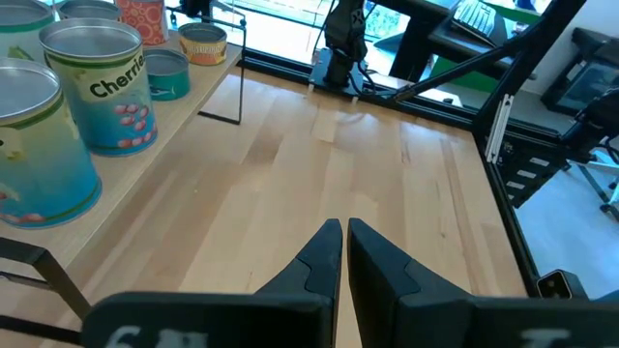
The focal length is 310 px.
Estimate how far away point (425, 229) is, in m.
0.506
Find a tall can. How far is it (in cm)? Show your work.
Location: (97, 87)
Opposite edges: (83, 18), (124, 154)
Size in pixels = sqrt((124 - 83)^2 + (154 - 18)^2) = 142 px
True size: about 11.5 cm
Depth = focal length * true size / size in pixels = 310 * 11.5 / 142 = 25.1 cm
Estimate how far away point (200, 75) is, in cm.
41.5
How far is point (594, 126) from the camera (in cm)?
71.0
